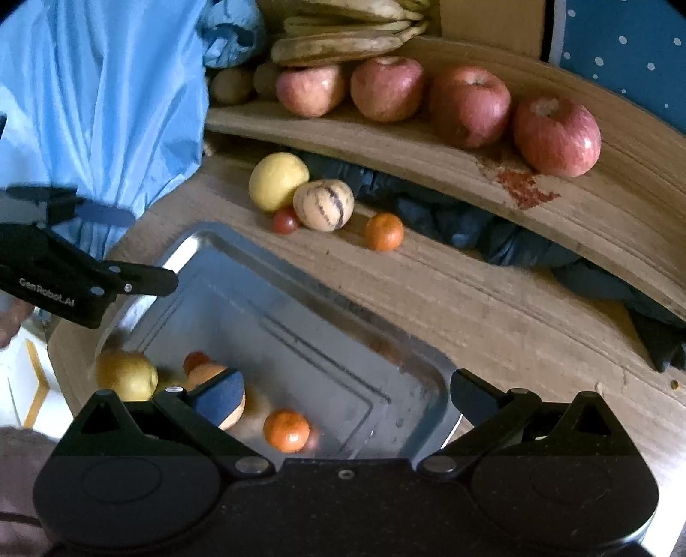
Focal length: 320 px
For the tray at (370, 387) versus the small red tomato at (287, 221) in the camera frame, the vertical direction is down.
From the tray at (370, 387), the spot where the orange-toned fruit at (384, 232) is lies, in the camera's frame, 0.014m to the right, 0.113m up and 0.036m forward.
